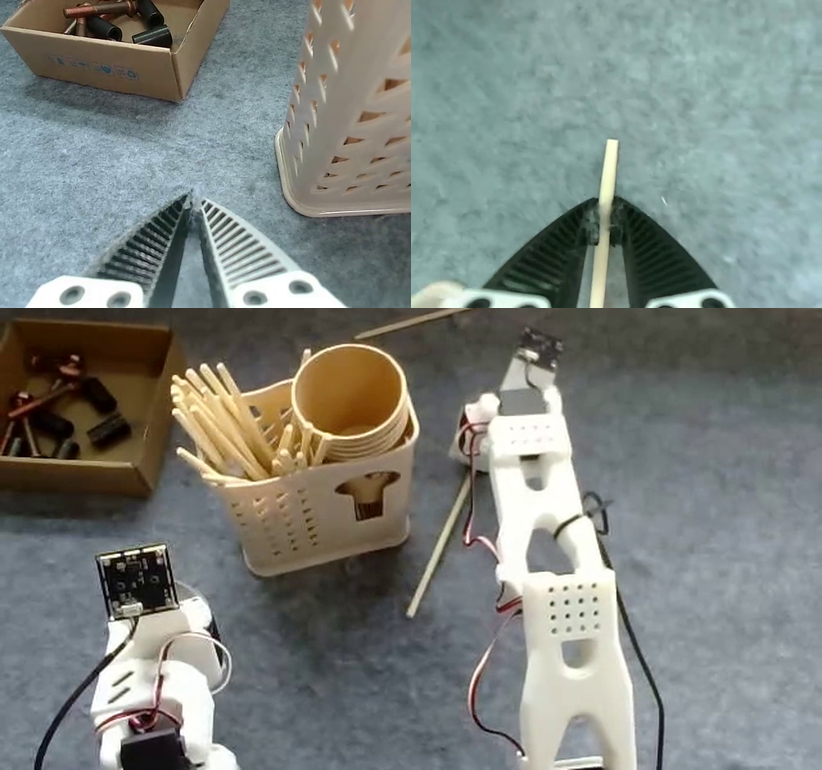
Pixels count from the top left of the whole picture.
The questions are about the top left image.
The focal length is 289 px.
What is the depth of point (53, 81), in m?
0.268
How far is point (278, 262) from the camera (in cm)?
8.7
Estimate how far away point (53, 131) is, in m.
0.235
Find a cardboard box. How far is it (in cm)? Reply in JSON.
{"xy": [116, 64], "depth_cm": 22.1}
